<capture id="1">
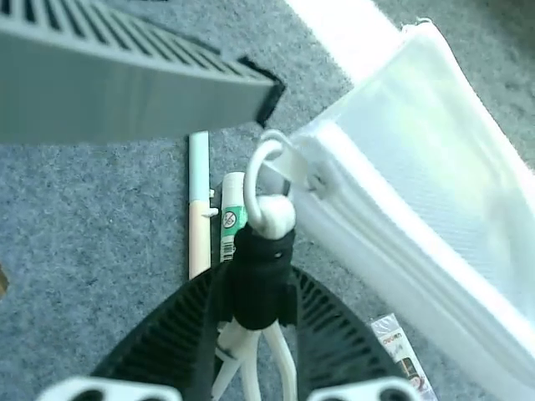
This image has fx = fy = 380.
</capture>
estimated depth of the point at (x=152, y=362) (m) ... 0.082
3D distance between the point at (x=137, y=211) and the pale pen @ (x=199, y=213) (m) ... 0.037
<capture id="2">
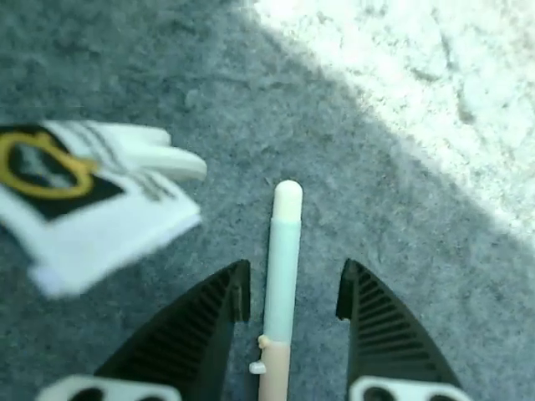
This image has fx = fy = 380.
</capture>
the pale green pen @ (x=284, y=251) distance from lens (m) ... 0.150
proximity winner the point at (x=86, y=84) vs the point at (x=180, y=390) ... point at (x=180, y=390)
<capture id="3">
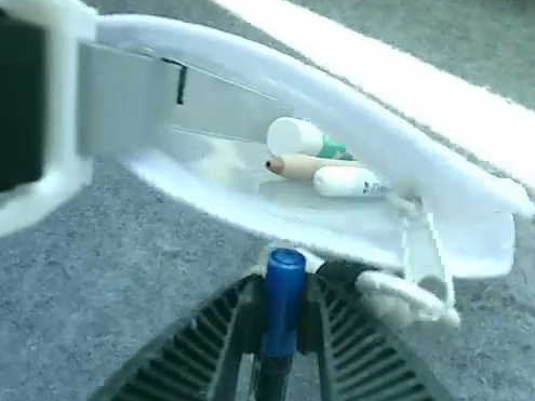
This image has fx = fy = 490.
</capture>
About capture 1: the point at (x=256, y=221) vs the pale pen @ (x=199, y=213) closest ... point at (x=256, y=221)
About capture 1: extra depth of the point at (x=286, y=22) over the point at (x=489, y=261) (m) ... 0.042
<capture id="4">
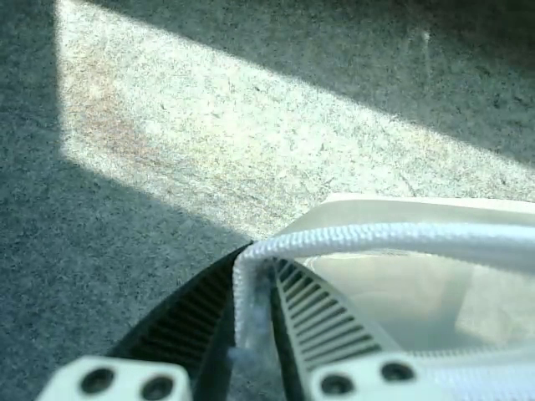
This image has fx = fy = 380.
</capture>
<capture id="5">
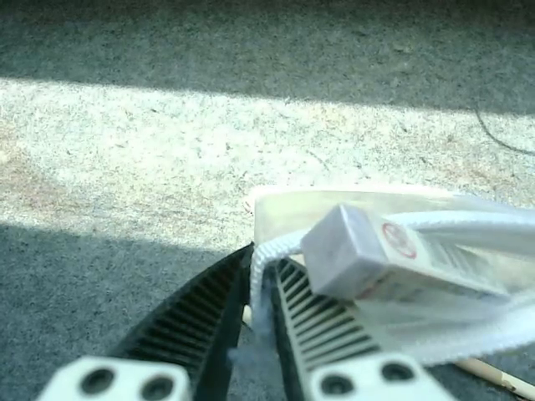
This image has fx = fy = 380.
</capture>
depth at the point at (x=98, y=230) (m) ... 0.303
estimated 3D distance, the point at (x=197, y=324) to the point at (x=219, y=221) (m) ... 0.210
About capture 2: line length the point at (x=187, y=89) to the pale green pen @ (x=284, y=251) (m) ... 0.073
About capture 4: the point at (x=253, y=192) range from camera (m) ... 0.297
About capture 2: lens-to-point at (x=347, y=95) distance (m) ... 0.146
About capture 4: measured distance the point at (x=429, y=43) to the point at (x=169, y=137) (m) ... 0.235
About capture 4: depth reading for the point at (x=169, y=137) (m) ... 0.303
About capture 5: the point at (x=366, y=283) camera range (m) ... 0.097
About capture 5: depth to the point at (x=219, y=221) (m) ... 0.305
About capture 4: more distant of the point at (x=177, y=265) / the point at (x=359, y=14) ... point at (x=359, y=14)
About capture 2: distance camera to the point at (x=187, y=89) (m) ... 0.145
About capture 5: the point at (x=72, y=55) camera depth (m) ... 0.336
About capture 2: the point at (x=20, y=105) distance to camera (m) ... 0.145
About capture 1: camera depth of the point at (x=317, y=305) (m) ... 0.103
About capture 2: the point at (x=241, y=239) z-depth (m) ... 0.153
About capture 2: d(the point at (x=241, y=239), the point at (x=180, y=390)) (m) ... 0.080
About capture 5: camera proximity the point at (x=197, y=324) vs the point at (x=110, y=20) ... point at (x=197, y=324)
